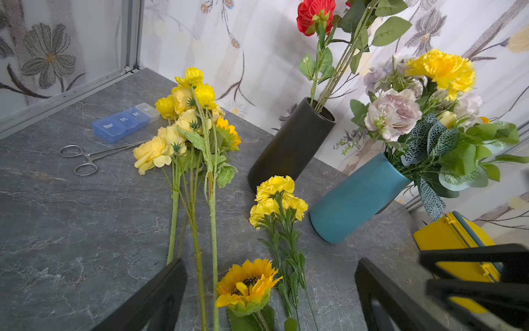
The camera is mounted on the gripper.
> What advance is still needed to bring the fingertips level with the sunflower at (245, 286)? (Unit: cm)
7.7
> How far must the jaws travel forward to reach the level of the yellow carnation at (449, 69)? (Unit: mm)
177
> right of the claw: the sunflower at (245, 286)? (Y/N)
N
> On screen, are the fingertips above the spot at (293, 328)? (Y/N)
Y
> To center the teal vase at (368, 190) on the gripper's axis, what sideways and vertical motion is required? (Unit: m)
0.185 right, then 0.108 down
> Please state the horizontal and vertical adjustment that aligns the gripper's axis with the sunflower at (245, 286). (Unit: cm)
2.9 left, then 14.2 down
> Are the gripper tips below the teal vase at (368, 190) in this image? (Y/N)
Y
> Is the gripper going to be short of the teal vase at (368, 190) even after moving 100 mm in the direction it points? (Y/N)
Y
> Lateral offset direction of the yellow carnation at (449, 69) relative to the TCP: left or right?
right
